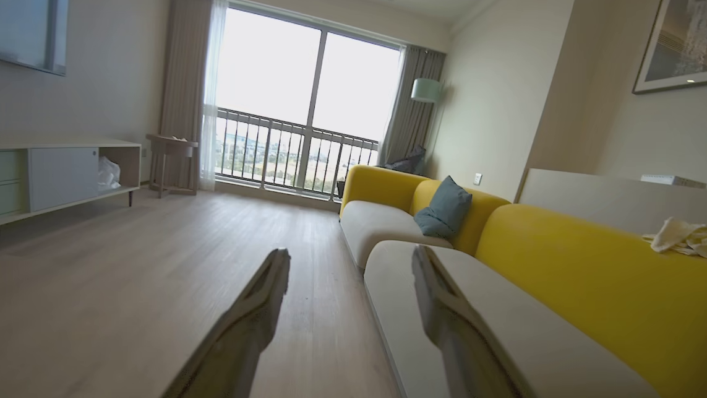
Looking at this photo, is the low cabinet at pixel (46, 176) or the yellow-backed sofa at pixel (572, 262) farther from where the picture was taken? the low cabinet
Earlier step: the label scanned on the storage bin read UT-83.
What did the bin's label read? UT-83
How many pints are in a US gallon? 8 pints
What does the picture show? A bright living room with a yellow and light-coloured sofa, a low cabinet and a big window with a railing, seen past two gripper fingers.
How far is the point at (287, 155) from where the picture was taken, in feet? It's about 12.1 feet away.
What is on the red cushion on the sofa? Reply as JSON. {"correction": "The cushion on the sofa is blue-grey, not red, and nothing is on it."}
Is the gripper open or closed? The gripper is open.
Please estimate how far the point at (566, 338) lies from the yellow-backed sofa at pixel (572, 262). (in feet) Best guess: 1.1 feet.
